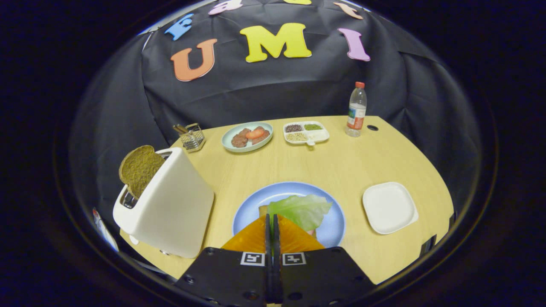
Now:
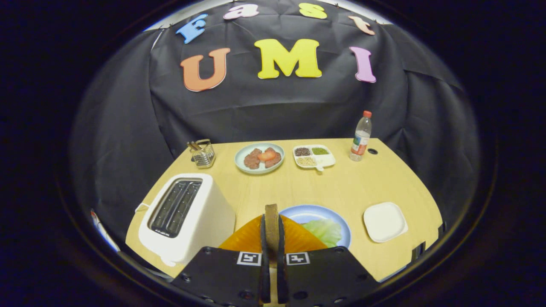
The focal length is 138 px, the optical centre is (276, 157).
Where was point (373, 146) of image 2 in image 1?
[373, 122]
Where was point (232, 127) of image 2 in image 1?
[224, 112]
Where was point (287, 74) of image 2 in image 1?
[276, 56]
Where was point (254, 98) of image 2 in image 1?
[244, 81]
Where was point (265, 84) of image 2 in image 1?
[254, 67]
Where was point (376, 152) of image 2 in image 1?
[376, 129]
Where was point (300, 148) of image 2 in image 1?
[291, 125]
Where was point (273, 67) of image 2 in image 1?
[260, 51]
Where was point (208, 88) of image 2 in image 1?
[198, 76]
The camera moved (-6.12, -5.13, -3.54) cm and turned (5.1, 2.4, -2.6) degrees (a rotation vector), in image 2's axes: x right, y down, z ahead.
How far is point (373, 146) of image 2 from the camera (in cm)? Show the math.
Match in image 1: (373, 122)
Lens distortion: too large to triangulate
Depth ≈ 63.4 cm
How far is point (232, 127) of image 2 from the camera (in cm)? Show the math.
Match in image 1: (224, 112)
Lens distortion: too large to triangulate
Depth ≈ 78.2 cm
